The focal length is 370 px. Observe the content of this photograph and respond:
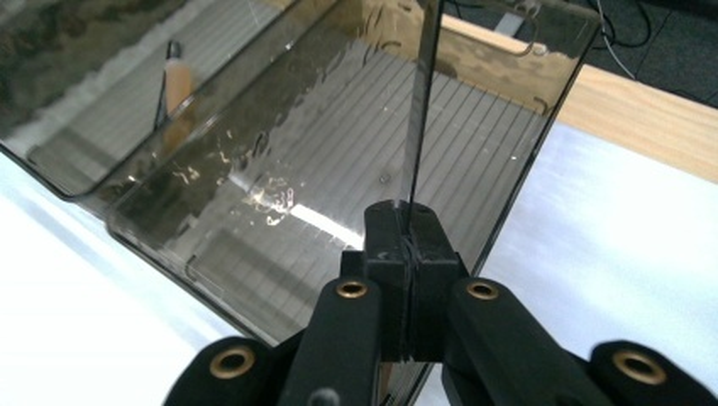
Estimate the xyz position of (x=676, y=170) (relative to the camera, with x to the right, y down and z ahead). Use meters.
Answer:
(0.223, -0.023, 0.256)

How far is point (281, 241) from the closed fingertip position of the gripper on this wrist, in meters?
0.144

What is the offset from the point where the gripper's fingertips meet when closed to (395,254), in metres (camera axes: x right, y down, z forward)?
(-0.001, 0.005, -0.032)

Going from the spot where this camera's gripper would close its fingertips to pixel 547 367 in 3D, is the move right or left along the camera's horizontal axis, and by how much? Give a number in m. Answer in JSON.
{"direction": "right", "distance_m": 0.018}

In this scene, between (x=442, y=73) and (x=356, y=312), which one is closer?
(x=356, y=312)

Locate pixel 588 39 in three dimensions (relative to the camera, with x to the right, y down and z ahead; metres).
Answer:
(0.143, -0.102, 0.227)

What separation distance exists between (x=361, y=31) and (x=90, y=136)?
229 mm

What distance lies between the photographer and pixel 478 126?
0.912 feet

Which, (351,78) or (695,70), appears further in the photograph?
(695,70)

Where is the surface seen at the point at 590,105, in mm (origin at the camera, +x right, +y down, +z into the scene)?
(186, -78, 294)

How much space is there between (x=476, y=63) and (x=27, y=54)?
32.7 centimetres

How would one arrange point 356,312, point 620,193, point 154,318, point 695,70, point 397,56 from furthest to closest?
point 695,70, point 397,56, point 620,193, point 154,318, point 356,312

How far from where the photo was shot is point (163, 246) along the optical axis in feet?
0.713

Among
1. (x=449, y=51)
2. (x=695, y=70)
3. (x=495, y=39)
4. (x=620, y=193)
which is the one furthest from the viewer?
(x=695, y=70)

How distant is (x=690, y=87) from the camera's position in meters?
1.150

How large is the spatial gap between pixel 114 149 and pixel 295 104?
5.93 inches

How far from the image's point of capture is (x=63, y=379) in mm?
209

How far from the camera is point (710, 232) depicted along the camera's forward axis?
9.20 inches

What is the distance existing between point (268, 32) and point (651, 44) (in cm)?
151.2

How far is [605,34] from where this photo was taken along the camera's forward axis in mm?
1270

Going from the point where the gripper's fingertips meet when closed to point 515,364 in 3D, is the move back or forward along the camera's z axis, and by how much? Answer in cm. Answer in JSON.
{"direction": "back", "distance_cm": 6.0}

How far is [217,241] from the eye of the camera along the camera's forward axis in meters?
0.244

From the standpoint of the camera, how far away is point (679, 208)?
0.796ft

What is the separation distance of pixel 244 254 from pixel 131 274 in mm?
74

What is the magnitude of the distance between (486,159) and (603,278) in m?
0.105

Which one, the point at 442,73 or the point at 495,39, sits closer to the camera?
the point at 495,39

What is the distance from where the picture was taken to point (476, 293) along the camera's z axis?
71 mm
